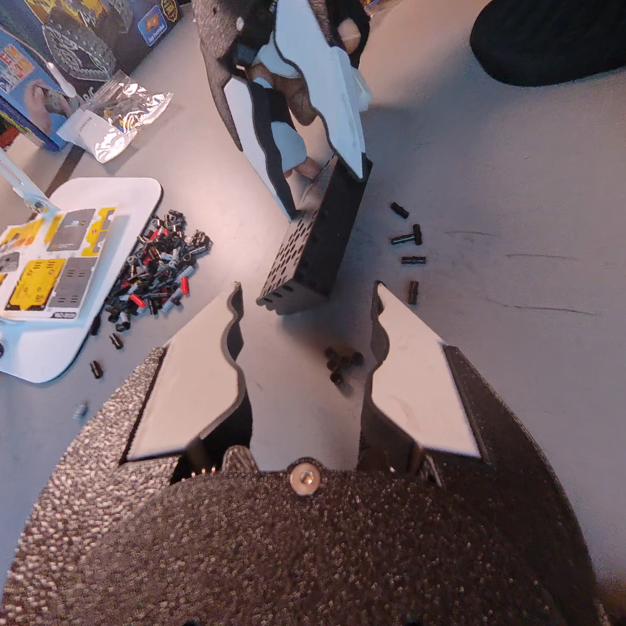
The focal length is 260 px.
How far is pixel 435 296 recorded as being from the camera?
17.6 cm

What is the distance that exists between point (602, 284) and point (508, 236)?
57mm

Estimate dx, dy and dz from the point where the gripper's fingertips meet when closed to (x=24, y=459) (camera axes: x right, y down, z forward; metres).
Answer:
(-0.220, 0.127, 0.048)

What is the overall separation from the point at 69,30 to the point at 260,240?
414 millimetres

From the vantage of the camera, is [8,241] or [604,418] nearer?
[604,418]

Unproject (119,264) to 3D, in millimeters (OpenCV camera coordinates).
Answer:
(-186, -46, 252)

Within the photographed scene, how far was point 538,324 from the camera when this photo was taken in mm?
155

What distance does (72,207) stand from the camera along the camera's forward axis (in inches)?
12.00

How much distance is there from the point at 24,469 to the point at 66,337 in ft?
0.336

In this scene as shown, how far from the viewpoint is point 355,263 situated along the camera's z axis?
0.199 m

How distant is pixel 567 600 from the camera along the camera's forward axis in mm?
41

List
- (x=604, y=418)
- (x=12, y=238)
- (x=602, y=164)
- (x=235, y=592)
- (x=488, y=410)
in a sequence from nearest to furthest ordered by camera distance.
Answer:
(x=235, y=592) → (x=488, y=410) → (x=604, y=418) → (x=602, y=164) → (x=12, y=238)

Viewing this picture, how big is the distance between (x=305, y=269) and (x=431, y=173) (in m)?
0.155

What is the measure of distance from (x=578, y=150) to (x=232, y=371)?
0.279m

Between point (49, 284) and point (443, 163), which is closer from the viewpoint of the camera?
point (443, 163)

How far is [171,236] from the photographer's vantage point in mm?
243

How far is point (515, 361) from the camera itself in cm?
15.1

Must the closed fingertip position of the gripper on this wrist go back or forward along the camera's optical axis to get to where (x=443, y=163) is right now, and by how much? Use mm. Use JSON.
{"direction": "forward", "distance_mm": 62}

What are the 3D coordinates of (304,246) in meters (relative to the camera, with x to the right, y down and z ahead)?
(-0.005, -0.035, 0.140)

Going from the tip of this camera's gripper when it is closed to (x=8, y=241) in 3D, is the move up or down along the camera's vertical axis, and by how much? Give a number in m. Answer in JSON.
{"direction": "up", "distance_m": 0.071}

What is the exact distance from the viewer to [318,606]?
3.8 cm

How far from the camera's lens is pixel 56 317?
0.236 meters

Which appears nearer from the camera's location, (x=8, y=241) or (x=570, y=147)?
(x=570, y=147)

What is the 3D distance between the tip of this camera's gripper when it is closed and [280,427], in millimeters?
91

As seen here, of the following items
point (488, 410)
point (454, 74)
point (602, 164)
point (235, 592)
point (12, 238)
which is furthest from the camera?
point (12, 238)

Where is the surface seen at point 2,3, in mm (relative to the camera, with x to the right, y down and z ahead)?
(-338, -337, 286)

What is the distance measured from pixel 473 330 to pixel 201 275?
212 millimetres
